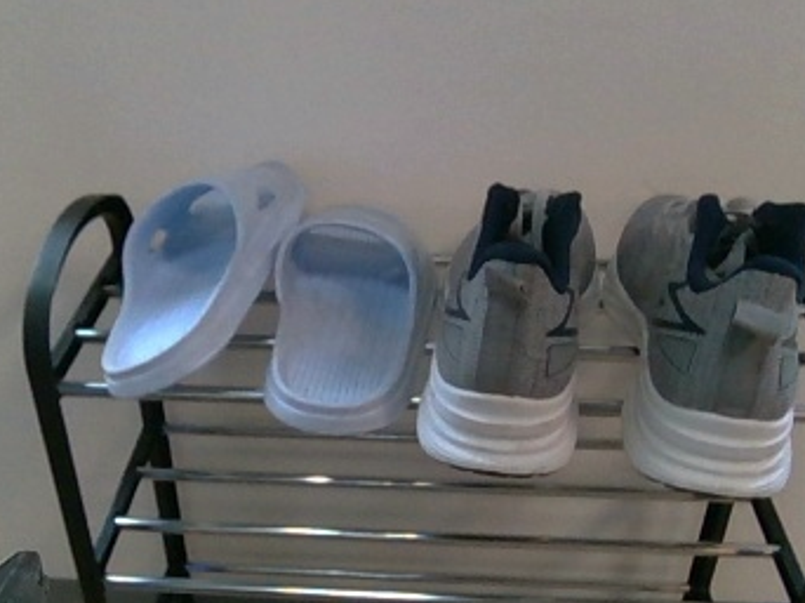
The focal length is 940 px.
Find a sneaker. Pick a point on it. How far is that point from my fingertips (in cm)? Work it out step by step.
Where the fingertips would meet: at (434, 587), depth: about 10.0 cm
Sneaker: at (497, 399), depth: about 46.9 cm
Forward = object depth - fingertip depth = 46.9 - 10.0 = 36.9 cm
Right of the fingertips: about 6.1 cm
Down from the fingertips: about -1.1 cm
Straight-line distance = sqrt(forward^2 + right^2 + down^2) = sqrt(36.9^2 + 6.1^2 + (-1.1)^2) = 37.4 cm
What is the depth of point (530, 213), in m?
0.482
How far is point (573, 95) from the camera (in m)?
0.582
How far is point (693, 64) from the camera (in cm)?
56.8
